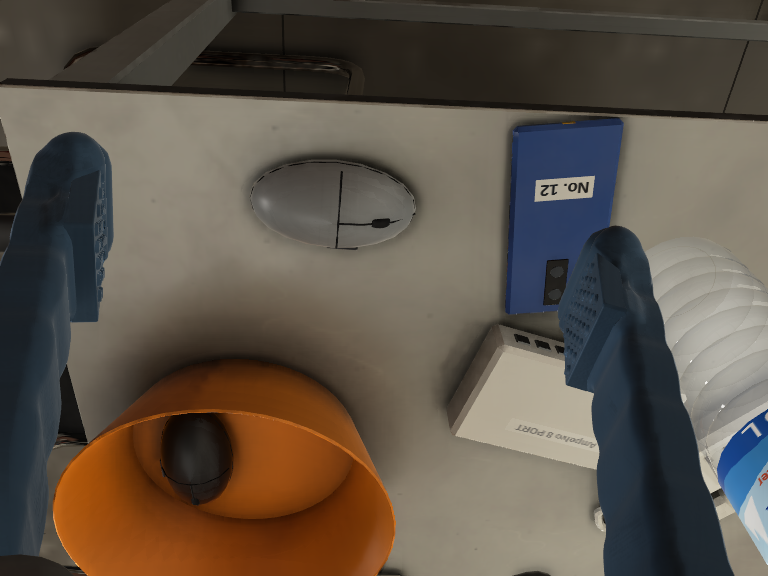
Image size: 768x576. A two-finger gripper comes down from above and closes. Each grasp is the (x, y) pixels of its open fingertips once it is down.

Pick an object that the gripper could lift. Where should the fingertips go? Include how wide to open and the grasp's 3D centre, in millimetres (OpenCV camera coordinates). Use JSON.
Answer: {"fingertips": [[315, 251], [348, 139]], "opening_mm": 86, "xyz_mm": [-36, -61, 434]}

